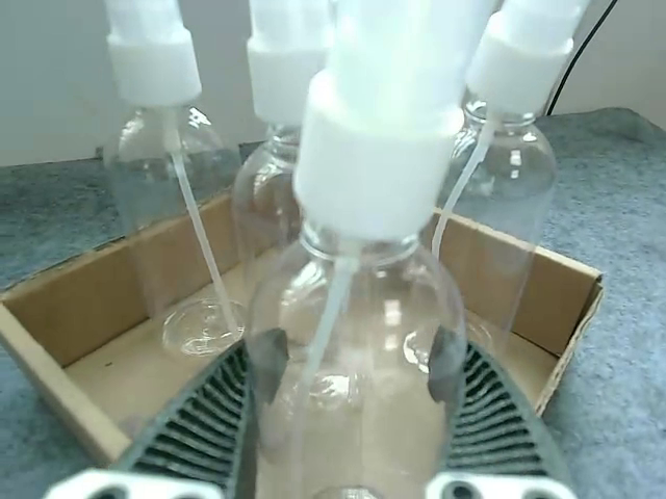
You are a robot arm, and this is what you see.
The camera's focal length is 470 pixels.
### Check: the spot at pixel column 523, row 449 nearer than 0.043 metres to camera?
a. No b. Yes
a

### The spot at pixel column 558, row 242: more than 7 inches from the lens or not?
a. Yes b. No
a

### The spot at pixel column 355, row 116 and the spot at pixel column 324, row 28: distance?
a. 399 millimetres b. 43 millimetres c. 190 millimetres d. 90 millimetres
b

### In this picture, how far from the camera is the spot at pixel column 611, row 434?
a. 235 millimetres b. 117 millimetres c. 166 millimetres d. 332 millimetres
c

